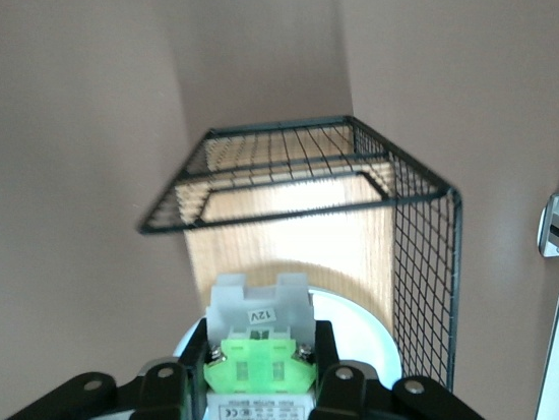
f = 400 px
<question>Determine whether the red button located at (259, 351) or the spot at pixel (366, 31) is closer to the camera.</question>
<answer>The red button located at (259, 351).</answer>
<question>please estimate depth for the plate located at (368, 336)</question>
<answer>31.1 centimeters.</answer>
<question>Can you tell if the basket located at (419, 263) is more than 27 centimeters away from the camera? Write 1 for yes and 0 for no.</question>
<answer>1</answer>
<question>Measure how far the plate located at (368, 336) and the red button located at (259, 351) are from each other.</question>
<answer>20.5 centimeters.</answer>
